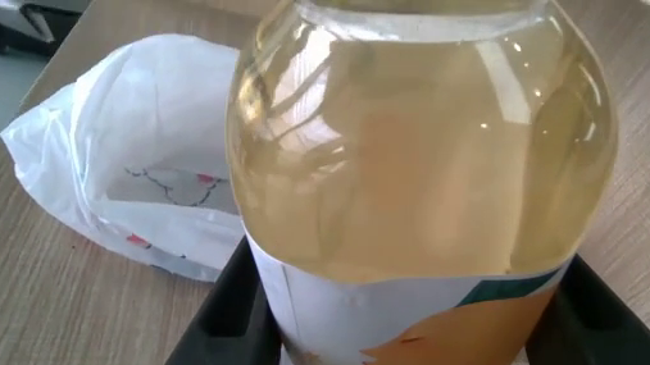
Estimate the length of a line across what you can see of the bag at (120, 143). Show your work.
True span ≈ 13.0 cm
Opposite edges: (117, 50), (125, 255)
Apparent span = √((125 - 117)² + (255 - 50)²) = 205 px
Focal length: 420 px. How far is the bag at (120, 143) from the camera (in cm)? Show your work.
Depth = focal length · true span / apparent span = 420 · 13.0 / 205 = 26.6 cm
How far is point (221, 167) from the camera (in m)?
0.365
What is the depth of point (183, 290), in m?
0.274
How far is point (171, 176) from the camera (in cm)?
34.3
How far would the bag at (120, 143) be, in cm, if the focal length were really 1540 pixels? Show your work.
Depth = focal length · true span / apparent span = 1540 · 13.0 / 205 = 97.7 cm
